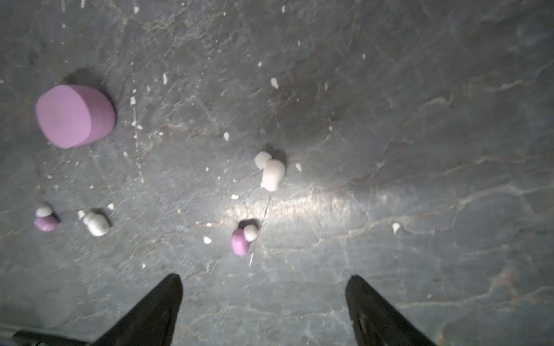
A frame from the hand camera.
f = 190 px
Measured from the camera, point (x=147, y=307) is 7.0 cm away.
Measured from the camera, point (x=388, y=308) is 6.9 cm away.
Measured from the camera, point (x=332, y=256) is 15.8 cm away.
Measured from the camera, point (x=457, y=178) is 12.0 cm away.
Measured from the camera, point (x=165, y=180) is 17.7 cm away.
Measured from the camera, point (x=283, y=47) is 12.2 cm away.
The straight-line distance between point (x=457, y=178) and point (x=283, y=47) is 13.3 cm.
